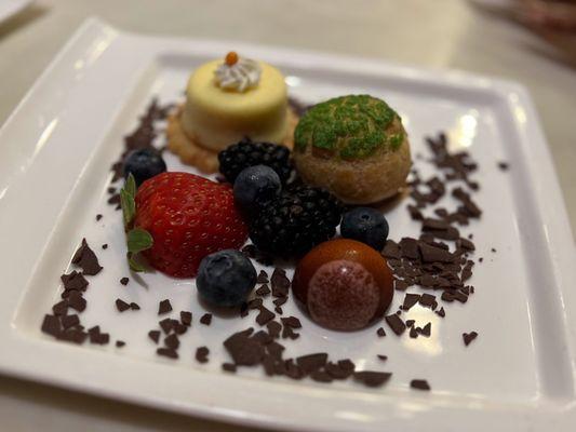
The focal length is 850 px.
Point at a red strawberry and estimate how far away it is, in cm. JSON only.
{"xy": [187, 220], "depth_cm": 24.2}
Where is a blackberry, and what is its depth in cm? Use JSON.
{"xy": [296, 221], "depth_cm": 24.1}
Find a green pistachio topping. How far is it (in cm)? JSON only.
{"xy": [348, 126], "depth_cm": 25.9}
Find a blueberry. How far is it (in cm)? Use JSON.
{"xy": [226, 278], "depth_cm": 23.1}
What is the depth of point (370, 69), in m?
0.332
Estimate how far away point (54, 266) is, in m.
0.243
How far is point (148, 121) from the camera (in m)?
0.305
